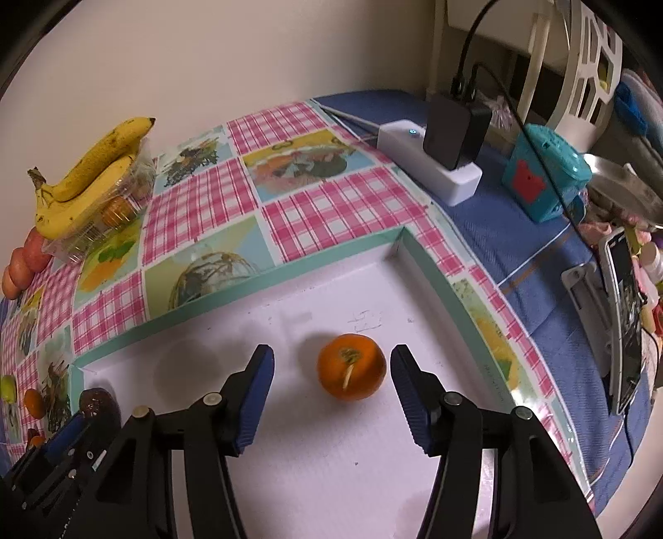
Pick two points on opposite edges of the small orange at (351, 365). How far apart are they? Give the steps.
Actual size ≈ 3.5 cm
Edge pixels: (351, 333), (351, 400)
Size in pixels = 400 - 333 = 67 px
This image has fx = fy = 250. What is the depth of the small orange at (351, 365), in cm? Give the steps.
Depth = focal length × actual size / size in pixels = 250 × 3.5 / 67 = 13.1 cm
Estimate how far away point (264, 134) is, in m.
0.29
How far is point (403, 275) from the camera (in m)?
0.17
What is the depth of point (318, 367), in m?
0.13
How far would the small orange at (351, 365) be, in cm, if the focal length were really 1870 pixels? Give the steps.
Depth = focal length × actual size / size in pixels = 1870 × 3.5 / 67 = 97.7 cm
